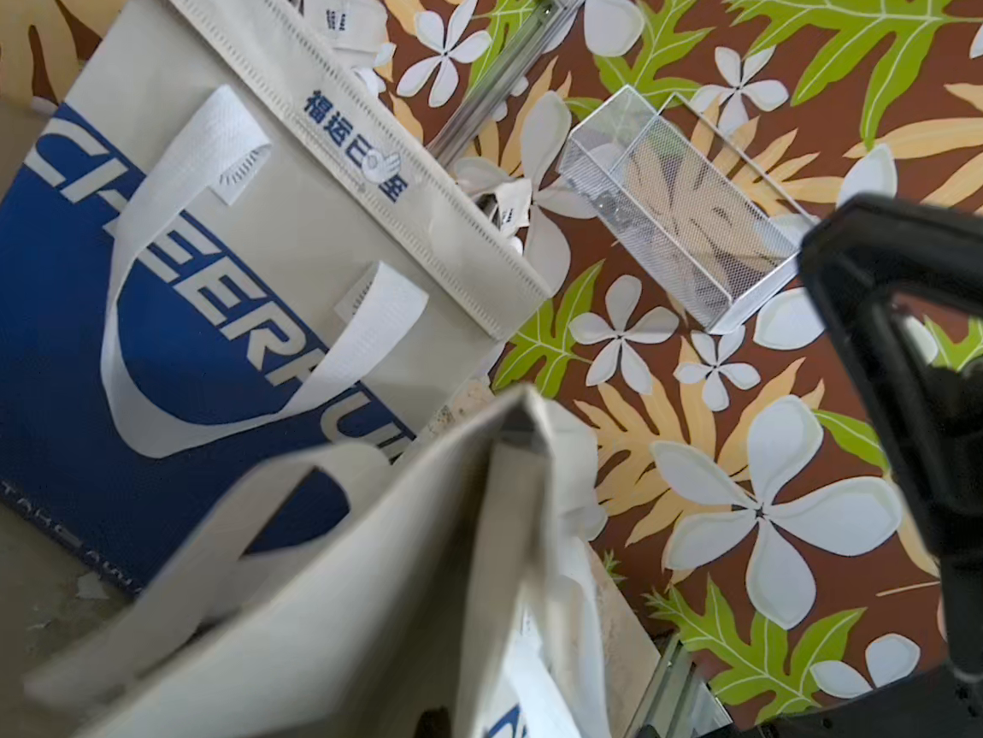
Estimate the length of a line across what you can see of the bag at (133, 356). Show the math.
True size ≈ 26.5 cm
Edge pixels: (1, 497), (374, 100)
Size in the image = √((374 − 1)² + (497 − 100)²) = 545 px
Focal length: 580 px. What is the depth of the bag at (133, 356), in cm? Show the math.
Depth = focal length × true size ÷ size in the image = 580 × 26.5 ÷ 545 = 28.2 cm
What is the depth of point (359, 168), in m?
0.242
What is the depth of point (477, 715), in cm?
8.2
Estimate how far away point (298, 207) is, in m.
0.249
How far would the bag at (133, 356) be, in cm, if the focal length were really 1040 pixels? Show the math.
Depth = focal length × true size ÷ size in the image = 1040 × 26.5 ÷ 545 = 50.6 cm
